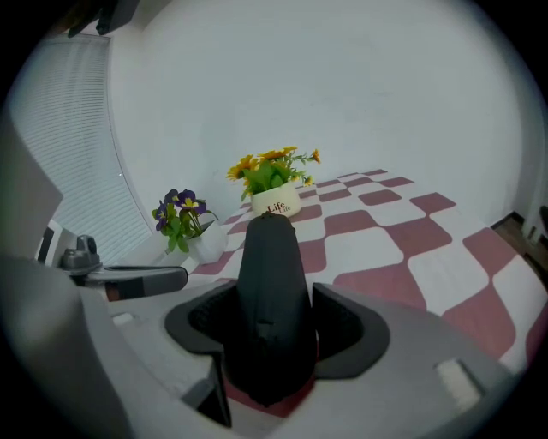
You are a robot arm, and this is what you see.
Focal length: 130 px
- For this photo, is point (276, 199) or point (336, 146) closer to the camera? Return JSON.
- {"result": "point (276, 199)"}
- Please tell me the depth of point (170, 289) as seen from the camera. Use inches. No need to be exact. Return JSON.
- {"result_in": 5}
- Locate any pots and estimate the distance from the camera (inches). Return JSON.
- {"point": [276, 203], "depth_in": 11}
